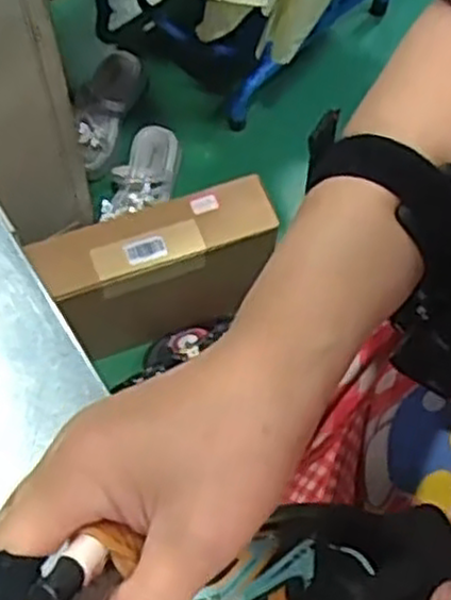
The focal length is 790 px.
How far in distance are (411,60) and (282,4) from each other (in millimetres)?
740

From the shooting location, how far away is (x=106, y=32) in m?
1.33

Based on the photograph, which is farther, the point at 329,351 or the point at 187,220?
the point at 187,220

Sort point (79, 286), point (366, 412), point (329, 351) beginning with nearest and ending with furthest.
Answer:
point (329, 351) → point (366, 412) → point (79, 286)

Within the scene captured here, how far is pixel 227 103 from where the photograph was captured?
133.4 cm

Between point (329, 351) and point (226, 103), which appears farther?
point (226, 103)

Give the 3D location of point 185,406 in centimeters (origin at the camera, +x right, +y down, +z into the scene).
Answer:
(-1.3, 3.4, 25.5)

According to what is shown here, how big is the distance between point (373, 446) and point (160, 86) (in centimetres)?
103.3

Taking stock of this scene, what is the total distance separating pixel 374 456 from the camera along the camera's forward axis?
379mm

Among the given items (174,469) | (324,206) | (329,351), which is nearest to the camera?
(174,469)

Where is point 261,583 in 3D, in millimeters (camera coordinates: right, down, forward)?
(14, 112, 314)

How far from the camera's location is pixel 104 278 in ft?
3.15

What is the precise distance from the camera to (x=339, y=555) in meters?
0.32

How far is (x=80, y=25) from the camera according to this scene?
1.30m

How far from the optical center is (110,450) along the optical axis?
9.62 inches

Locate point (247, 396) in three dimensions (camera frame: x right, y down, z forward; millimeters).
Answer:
(7, 31, 259)

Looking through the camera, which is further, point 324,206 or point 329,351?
point 324,206

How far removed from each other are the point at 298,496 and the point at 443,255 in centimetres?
16.4

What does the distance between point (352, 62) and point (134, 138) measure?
1.288ft

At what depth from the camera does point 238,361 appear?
266 millimetres

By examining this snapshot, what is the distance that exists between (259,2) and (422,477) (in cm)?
71.0

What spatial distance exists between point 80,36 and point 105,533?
1193 mm

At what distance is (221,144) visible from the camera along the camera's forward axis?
1.33 metres
